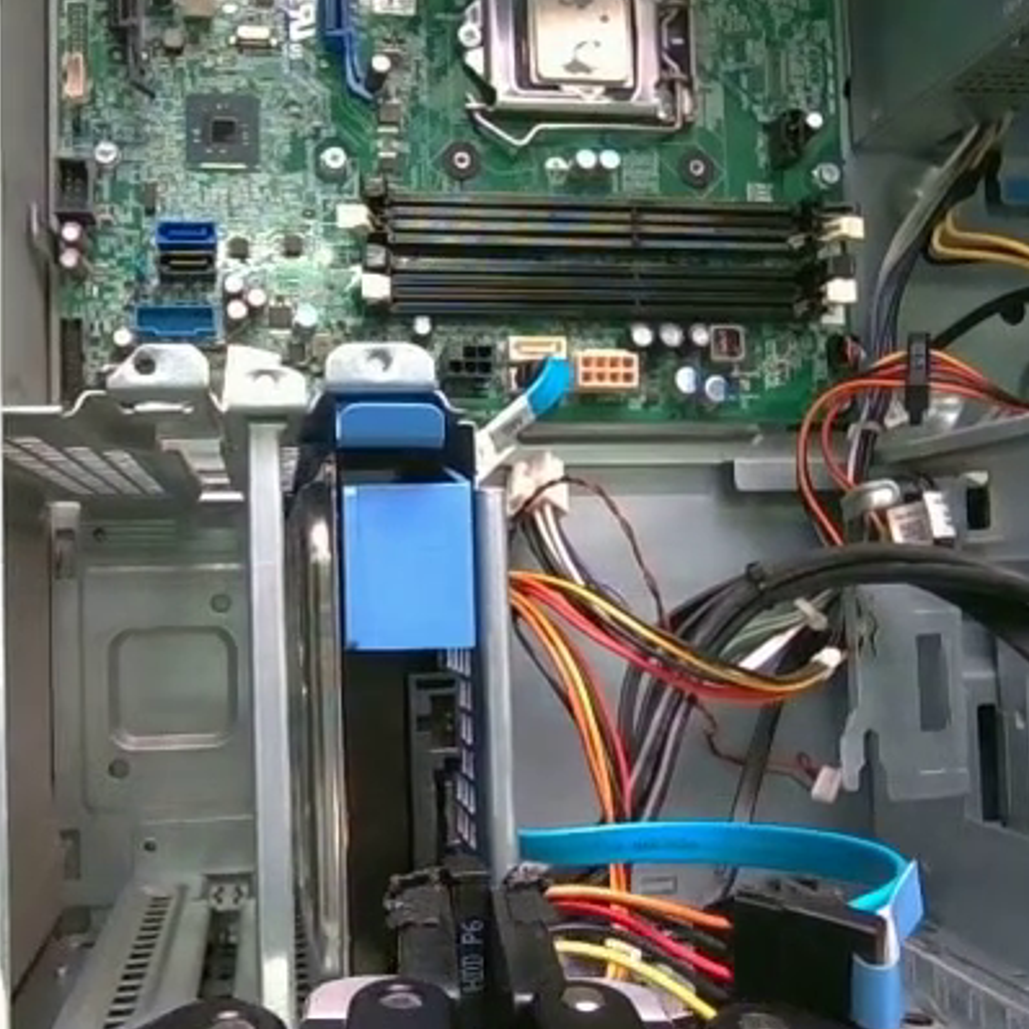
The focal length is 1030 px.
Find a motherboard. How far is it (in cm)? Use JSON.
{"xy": [502, 135], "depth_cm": 31.6}
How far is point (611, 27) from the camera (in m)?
0.320
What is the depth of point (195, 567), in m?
0.313
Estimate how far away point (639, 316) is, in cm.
31.6
